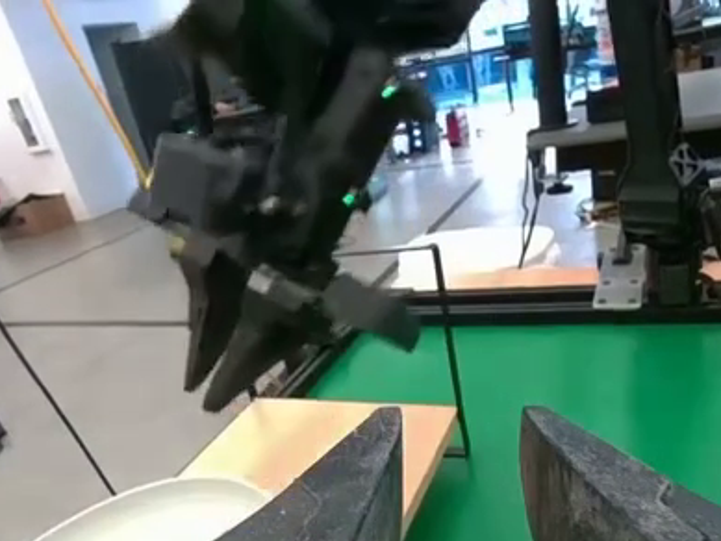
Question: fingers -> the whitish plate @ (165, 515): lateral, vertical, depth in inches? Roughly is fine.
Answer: left by 6, then down by 7, then forward by 8

